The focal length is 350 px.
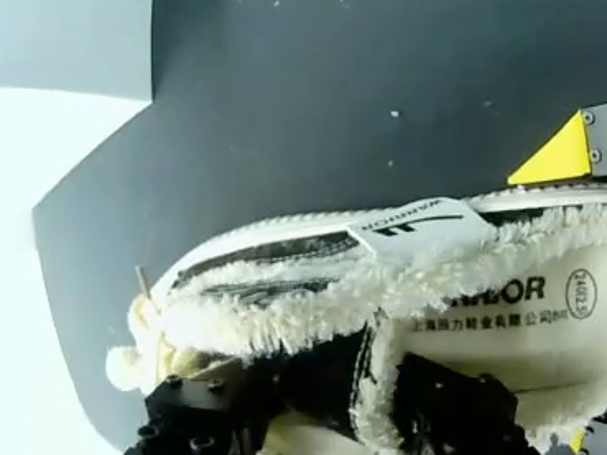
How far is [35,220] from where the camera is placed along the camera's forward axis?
41.6 centimetres

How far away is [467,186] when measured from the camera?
12.9 cm

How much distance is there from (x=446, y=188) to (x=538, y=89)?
0.192 ft

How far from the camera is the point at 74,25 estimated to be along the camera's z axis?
16.4 cm

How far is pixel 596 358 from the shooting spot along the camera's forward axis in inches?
3.17

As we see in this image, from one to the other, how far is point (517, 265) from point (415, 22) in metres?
0.116

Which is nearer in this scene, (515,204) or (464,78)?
(515,204)

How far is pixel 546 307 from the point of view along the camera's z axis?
93 millimetres

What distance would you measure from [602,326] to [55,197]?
49.7 cm

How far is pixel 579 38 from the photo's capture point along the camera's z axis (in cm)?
9.3

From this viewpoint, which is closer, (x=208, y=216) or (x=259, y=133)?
(x=259, y=133)

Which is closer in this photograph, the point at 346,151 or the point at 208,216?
the point at 346,151

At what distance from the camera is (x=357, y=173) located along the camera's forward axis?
0.153m

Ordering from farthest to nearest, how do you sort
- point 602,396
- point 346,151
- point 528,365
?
point 346,151, point 528,365, point 602,396

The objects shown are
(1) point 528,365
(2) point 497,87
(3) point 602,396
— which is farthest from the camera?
(2) point 497,87

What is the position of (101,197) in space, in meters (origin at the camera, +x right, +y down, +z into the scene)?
(-0.185, -0.027, 0.279)

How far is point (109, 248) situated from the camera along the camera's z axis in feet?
0.916

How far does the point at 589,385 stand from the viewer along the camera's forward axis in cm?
7.7

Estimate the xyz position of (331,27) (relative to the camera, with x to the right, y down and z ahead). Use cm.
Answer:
(1.2, -9.9, 15.1)

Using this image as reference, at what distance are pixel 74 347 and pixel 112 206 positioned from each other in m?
0.263

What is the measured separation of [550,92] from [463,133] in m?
0.043

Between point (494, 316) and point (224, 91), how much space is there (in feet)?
0.588

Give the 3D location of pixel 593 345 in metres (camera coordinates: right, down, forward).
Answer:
(0.097, 0.041, 0.082)
